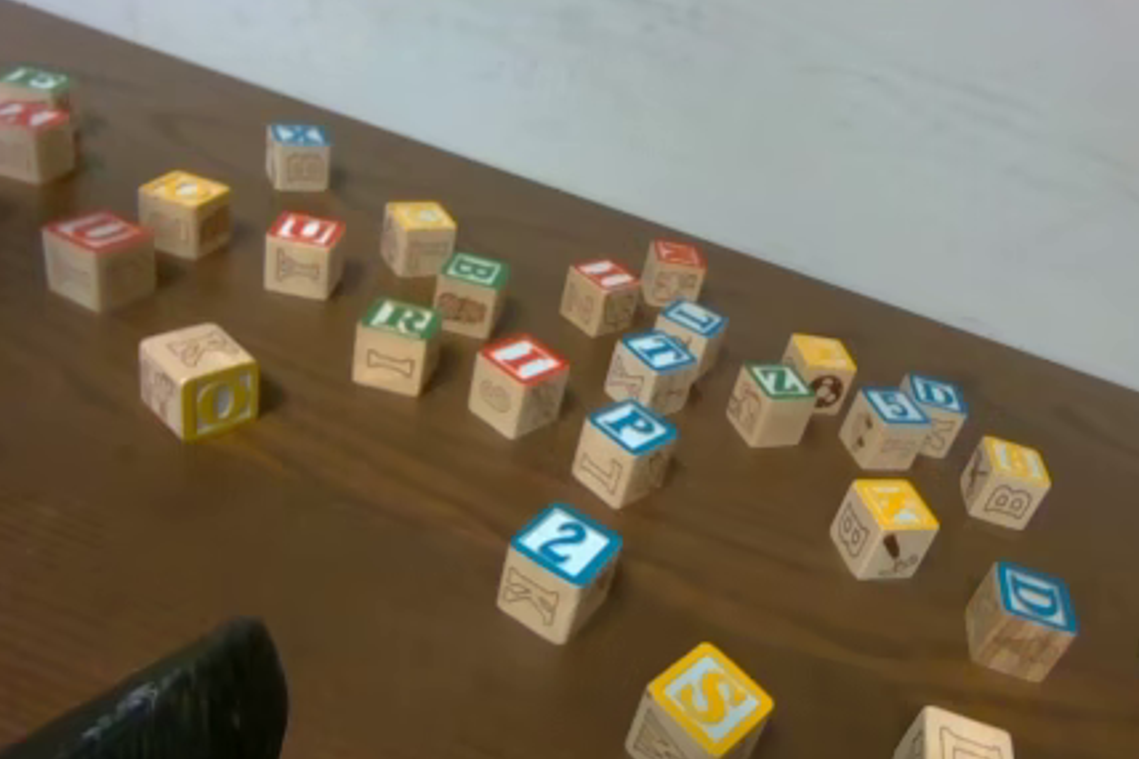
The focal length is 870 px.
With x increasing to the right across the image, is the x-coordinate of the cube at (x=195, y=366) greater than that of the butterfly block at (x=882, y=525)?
no
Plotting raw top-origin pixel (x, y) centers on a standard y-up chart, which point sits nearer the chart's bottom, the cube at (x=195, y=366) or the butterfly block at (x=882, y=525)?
the cube
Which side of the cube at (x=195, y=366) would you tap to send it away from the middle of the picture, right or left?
right
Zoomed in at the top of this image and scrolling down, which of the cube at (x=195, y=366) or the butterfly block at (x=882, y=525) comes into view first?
the cube
